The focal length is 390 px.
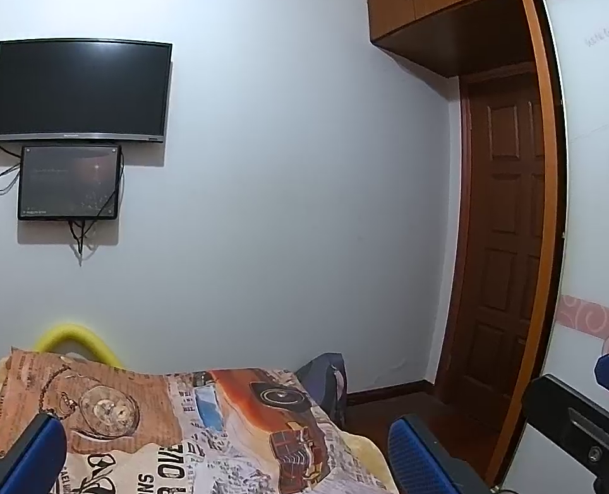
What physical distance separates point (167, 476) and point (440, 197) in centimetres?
216.9

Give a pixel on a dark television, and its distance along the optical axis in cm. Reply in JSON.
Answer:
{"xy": [78, 90], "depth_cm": 121.4}

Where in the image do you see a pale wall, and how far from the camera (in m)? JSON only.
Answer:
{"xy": [277, 154], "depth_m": 1.715}

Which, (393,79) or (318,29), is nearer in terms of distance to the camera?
(318,29)

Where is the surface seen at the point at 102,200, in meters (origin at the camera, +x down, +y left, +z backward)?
(-0.192, 0.733, -1.293)

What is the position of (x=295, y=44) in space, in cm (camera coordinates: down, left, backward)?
(-99.9, -0.2, -173.2)

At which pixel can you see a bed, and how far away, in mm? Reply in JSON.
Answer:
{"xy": [201, 469], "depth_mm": 491}

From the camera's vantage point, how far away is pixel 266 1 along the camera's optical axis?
1.644 meters

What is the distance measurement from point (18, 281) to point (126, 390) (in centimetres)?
85.0

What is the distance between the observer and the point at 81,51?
1.202 metres

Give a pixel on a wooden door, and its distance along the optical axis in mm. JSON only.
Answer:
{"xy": [508, 242], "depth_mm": 1915}

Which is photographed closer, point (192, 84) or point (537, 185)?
point (192, 84)

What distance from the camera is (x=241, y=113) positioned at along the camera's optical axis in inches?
63.66

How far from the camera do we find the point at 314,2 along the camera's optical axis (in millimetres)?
1775

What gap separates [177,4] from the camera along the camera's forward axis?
1.438m

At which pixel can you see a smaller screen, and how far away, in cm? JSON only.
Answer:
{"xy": [70, 182], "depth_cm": 122.6}

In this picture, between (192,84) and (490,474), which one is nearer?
(490,474)

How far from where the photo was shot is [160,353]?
1502 mm

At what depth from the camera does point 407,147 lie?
6.905 feet

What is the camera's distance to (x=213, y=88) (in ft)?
5.083

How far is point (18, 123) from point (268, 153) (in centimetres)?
105.3

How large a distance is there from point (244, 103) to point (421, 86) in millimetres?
1168
